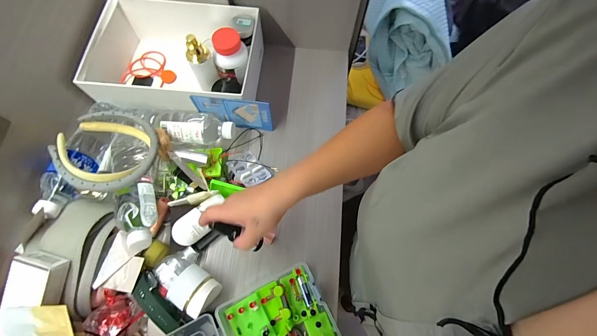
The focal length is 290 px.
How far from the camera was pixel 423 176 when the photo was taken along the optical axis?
23.5cm

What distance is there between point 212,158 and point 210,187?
6.5 cm

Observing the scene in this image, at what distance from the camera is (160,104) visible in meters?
0.540

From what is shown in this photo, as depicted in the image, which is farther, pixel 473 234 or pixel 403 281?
pixel 403 281

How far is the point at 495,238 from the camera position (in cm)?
18.3

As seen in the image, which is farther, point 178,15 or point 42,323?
point 178,15

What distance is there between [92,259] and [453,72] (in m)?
0.542

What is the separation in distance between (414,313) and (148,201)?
0.440 m

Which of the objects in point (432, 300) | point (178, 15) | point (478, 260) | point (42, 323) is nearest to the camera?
point (478, 260)

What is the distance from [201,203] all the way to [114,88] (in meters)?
0.249

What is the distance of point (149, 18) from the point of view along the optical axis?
0.607m

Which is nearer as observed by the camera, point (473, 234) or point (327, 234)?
point (473, 234)

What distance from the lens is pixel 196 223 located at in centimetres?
48.5

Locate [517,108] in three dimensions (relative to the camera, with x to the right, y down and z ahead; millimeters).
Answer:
(136, -37, 178)

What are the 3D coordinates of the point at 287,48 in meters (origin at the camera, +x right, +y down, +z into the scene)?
(-0.025, -0.278, 0.671)

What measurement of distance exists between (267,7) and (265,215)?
1.489 feet

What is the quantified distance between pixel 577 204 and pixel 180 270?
489 millimetres

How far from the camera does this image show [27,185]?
1.505 ft

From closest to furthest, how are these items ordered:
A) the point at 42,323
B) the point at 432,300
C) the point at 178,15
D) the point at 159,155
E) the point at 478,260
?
1. the point at 478,260
2. the point at 432,300
3. the point at 42,323
4. the point at 159,155
5. the point at 178,15

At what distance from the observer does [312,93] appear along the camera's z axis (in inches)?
28.62

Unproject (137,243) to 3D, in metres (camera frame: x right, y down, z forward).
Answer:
(-0.236, 0.111, 0.423)

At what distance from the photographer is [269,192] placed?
38.2 centimetres

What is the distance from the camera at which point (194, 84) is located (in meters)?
0.630
